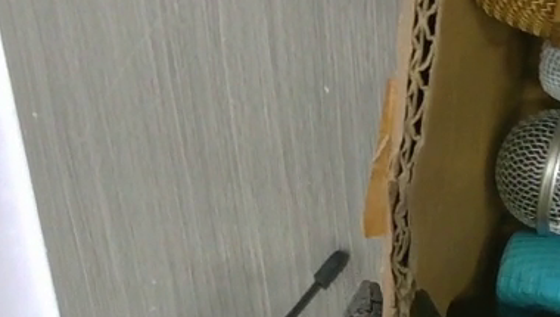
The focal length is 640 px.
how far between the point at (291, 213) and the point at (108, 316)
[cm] Around 20.0 centimeters.
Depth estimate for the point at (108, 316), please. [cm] Around 49.4 centimeters.
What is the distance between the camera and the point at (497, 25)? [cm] Around 22.1 centimeters.
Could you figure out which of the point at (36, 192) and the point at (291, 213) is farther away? The point at (36, 192).
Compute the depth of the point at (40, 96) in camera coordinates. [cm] Around 48.2 centimeters.
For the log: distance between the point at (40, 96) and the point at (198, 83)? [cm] Around 14.7 centimeters.
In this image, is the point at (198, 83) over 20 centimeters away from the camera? Yes.
